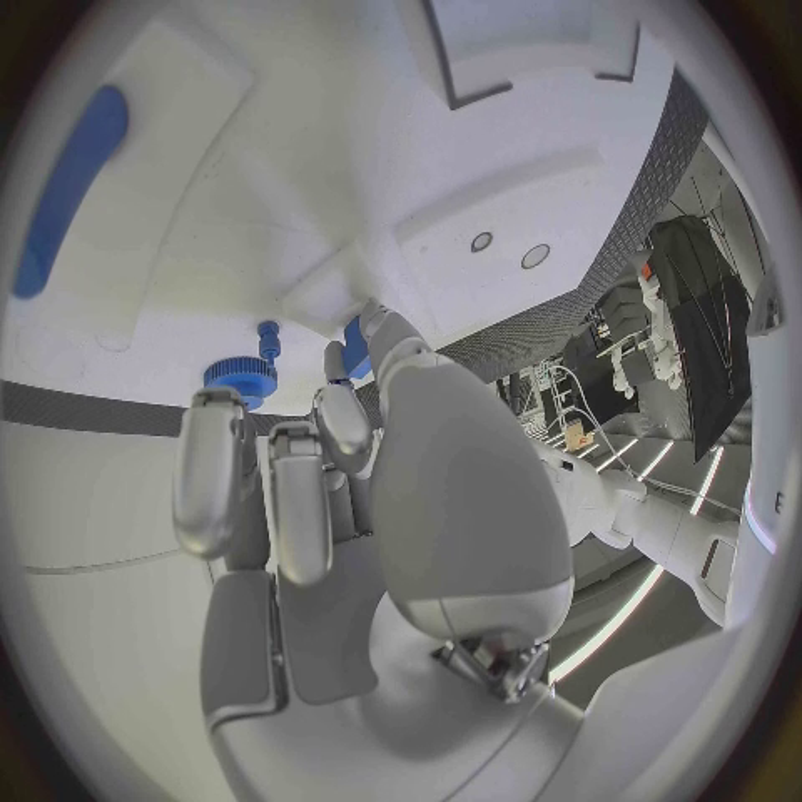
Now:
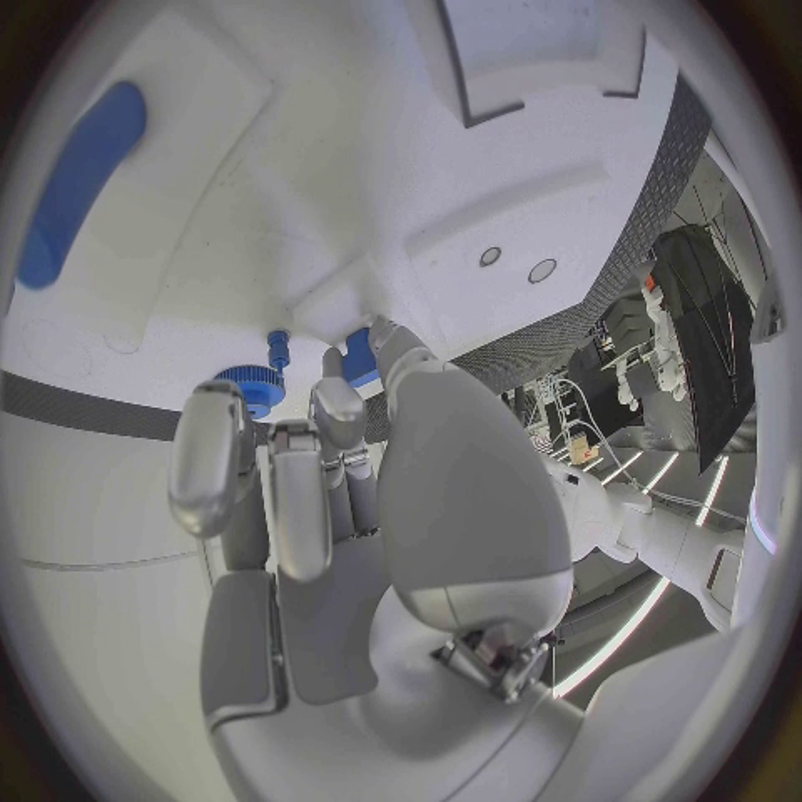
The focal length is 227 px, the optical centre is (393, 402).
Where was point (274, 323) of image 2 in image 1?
[264, 314]
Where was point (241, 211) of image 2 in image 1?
[226, 203]
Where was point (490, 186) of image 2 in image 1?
[480, 170]
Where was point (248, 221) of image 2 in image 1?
[234, 212]
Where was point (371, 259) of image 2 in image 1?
[360, 247]
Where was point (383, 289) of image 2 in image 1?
[373, 277]
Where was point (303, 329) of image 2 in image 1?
[293, 319]
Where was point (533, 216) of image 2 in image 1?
[525, 201]
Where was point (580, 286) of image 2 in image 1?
[575, 272]
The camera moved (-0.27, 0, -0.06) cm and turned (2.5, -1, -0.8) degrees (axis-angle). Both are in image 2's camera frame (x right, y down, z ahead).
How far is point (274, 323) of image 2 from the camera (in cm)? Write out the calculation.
Match in image 1: (264, 314)
Lens distortion: too large to triangulate
Estimated depth ≈ 12.3 cm
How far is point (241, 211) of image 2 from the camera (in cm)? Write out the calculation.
Match in image 1: (226, 203)
Lens distortion: too large to triangulate
Estimated depth ≈ 6.3 cm
